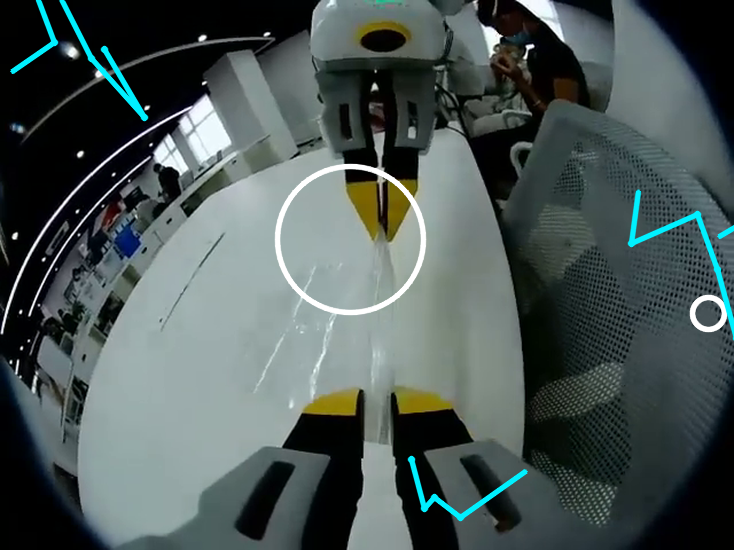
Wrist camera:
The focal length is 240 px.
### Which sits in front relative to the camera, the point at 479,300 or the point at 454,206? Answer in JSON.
{"answer": "point at 479,300"}

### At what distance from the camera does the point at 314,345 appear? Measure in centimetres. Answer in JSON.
{"answer_cm": 22.9}

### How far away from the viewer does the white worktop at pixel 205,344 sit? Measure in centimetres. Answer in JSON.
{"answer_cm": 27.8}

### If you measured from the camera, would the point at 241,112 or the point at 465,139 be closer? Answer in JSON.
{"answer": "point at 465,139"}

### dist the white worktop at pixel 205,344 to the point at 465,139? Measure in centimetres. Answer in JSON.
{"answer_cm": 65.0}

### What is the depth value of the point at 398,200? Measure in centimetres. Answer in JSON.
{"answer_cm": 16.2}

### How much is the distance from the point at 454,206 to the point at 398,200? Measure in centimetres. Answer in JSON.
{"answer_cm": 18.2}

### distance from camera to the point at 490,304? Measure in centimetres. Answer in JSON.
{"answer_cm": 20.2}

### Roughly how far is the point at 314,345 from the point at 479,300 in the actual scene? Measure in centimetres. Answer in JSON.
{"answer_cm": 16.3}

